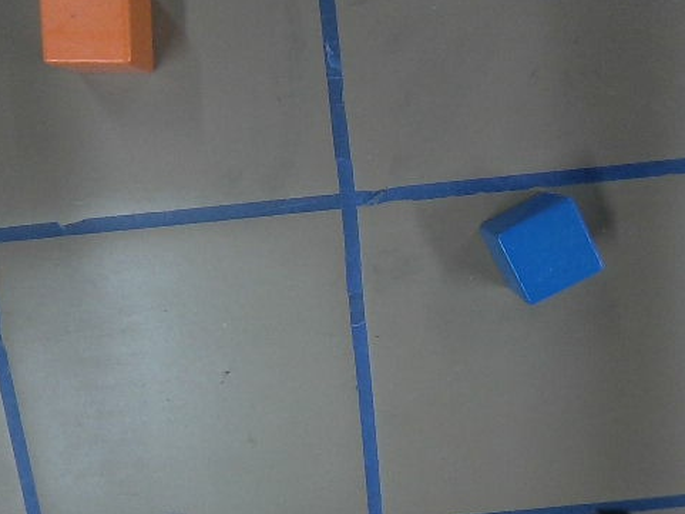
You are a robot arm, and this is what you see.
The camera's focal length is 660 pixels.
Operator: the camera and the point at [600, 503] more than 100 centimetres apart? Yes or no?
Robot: No
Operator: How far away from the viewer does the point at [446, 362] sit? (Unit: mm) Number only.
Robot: 453
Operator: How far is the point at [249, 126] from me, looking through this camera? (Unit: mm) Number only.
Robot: 426
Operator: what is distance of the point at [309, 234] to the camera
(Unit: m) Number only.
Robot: 0.438
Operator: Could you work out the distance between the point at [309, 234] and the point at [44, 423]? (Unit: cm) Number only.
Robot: 22.9
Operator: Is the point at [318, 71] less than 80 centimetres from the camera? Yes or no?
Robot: Yes
